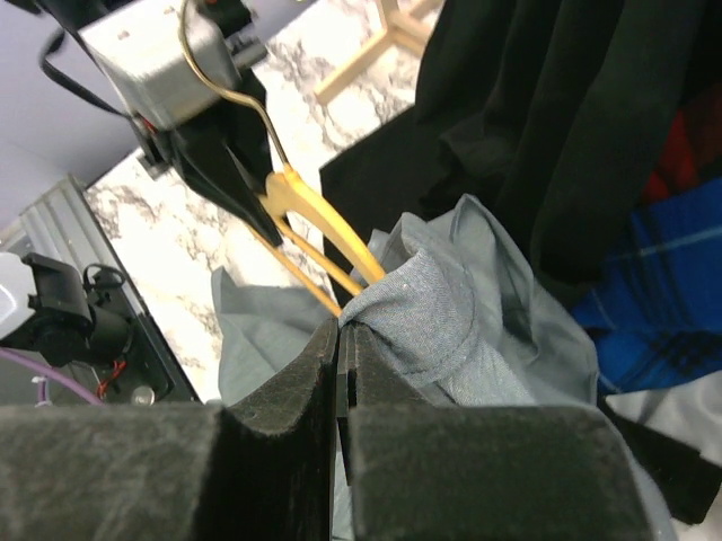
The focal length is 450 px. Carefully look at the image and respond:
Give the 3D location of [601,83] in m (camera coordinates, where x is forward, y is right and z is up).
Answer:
(0.125, 0.068, 0.054)

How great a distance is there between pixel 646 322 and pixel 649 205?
6.8 centimetres

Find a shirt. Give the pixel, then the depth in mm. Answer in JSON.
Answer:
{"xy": [451, 327], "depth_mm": 156}

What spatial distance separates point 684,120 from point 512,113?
11.6 cm

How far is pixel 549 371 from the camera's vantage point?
30.5 centimetres

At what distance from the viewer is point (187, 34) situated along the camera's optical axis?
0.16 m

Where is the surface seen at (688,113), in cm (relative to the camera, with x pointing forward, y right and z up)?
(17.9, 13.3, 6.5)

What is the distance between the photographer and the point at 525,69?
0.23 meters

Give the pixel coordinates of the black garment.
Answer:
(564, 113)

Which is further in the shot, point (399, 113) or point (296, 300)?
point (399, 113)

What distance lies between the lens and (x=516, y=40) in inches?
8.49

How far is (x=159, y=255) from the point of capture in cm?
55.7

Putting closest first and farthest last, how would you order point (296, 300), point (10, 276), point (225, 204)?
point (225, 204) < point (10, 276) < point (296, 300)

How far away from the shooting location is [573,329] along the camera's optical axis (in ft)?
0.98

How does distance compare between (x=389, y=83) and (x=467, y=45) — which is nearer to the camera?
(x=467, y=45)

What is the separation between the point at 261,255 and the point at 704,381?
432 mm

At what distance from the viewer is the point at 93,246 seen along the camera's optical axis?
1.932ft

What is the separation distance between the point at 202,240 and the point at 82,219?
204mm

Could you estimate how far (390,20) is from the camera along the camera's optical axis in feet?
1.82
